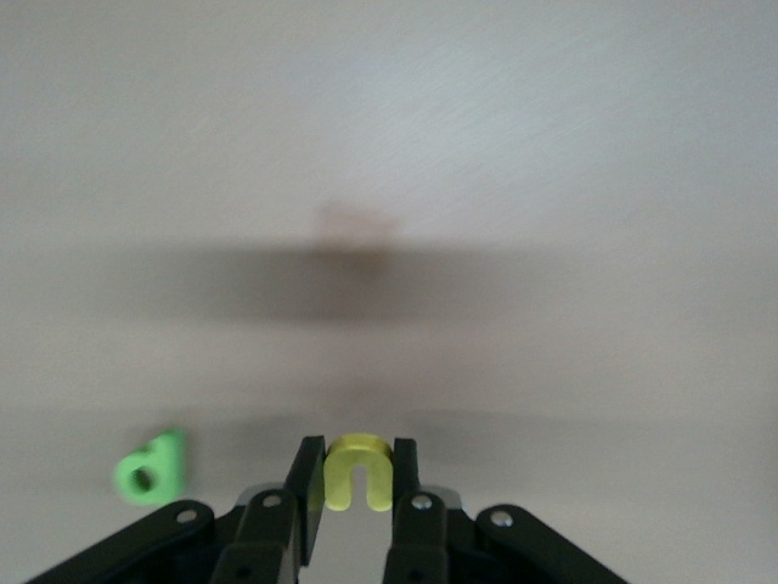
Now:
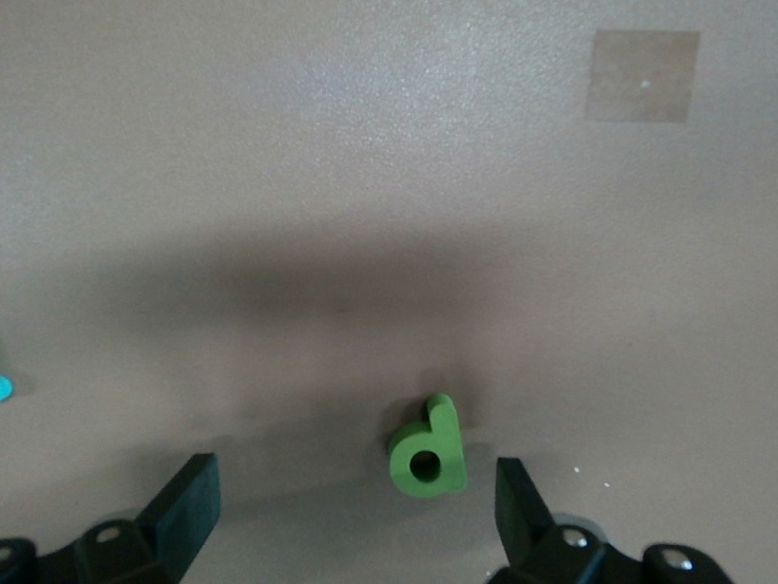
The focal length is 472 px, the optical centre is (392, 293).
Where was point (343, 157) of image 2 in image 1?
[128, 236]
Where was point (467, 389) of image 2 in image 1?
[192, 430]
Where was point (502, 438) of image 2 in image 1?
[213, 475]
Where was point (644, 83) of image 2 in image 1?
[356, 244]
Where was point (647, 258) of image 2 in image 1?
[341, 370]
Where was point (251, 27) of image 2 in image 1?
[77, 127]
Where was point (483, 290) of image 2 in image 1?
[215, 359]
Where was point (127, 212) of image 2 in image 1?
out of view
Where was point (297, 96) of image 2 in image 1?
[102, 185]
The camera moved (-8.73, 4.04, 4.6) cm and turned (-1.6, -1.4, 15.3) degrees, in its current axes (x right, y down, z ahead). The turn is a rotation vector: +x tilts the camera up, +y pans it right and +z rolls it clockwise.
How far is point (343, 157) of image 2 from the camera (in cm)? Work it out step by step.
In image 1: (128, 236)
Lens distortion: small
Without the rotation = (128, 236) rotated by (1.6, 1.4, -15.3) degrees = (135, 293)
Shift in x = 135 - 343 = -208 px
Pixels from centre = 135 - 392 = -257 px
Depth = (focal length * move right - pixels from centre * move ahead) / shift = (472 * (-8.73) - (-257) * 4.6) / (-208) = (-4120.56 - (-1182.2)) / (-208) = -2938.36 / (-208) = 14.1 cm
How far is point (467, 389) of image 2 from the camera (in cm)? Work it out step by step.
In image 1: (192, 430)
Lens distortion: small
Without the rotation = (192, 430) rotated by (1.6, 1.4, -15.3) degrees = (248, 460)
Shift in x = 248 - 467 = -219 px
Pixels from centre = 248 - 392 = -144 px
Depth = (focal length * move right - pixels from centre * move ahead) / shift = (472 * (-8.73) - (-144) * 4.6) / (-219) = (-4120.56 - (-662.4)) / (-219) = -3458.16 / (-219) = 15.8 cm
